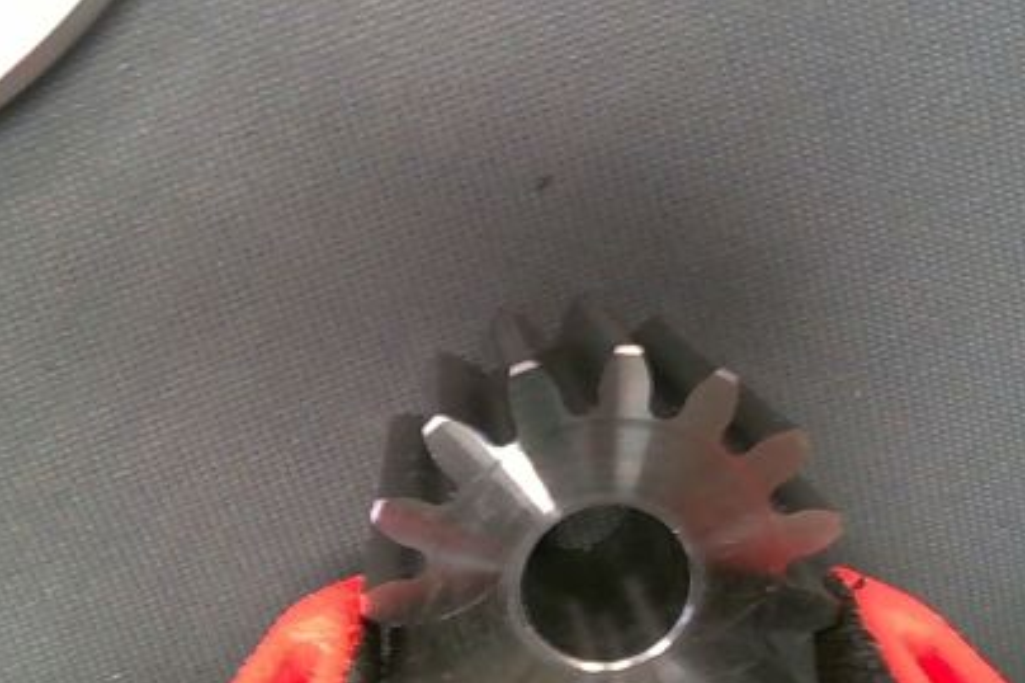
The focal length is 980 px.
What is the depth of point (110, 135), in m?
0.095
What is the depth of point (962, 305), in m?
0.108
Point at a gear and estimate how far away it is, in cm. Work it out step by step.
Location: (607, 552)
Endpoints: (449, 495), (769, 651)
Apparent span = sqrt((769 - 449)^2 + (651 - 495)^2) = 356 px
Real span ≈ 3.2 cm
Distance from the camera = focal length * real span / apparent span = 980 * 3.2 / 356 = 8.8 cm
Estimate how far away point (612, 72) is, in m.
0.099
